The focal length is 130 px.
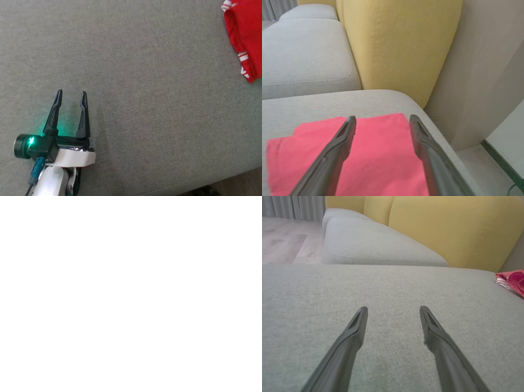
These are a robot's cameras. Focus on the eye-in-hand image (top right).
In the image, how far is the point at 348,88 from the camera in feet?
1.62

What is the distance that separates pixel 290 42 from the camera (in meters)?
0.60

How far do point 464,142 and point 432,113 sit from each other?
0.19m

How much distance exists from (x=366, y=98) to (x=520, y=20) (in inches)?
16.29

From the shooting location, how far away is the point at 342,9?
126.8 cm

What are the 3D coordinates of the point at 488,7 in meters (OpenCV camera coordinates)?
(0.260, -0.249, 0.397)

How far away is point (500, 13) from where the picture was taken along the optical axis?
0.37m

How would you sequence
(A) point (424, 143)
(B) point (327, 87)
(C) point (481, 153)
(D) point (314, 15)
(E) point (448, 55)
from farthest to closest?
1. (D) point (314, 15)
2. (C) point (481, 153)
3. (E) point (448, 55)
4. (B) point (327, 87)
5. (A) point (424, 143)

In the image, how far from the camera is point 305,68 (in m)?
0.46

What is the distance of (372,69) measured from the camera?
468mm

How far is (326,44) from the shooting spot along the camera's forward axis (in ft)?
2.15

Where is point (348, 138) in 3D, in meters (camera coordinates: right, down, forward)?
(-0.029, 0.026, 0.083)

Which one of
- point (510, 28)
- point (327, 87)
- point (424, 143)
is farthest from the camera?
point (327, 87)

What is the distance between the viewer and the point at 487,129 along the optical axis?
61.8 centimetres

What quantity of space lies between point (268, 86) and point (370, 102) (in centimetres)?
34.7

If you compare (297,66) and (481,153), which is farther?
(481,153)

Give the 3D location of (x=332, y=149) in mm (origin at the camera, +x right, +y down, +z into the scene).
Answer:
(-34, 29, 71)

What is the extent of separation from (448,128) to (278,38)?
909 mm

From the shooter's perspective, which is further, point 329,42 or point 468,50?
point 329,42

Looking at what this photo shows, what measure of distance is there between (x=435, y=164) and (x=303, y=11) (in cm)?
192.3

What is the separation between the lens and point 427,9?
38.8 cm

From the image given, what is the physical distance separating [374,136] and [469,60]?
41.1 centimetres

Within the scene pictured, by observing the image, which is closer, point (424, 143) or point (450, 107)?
point (424, 143)
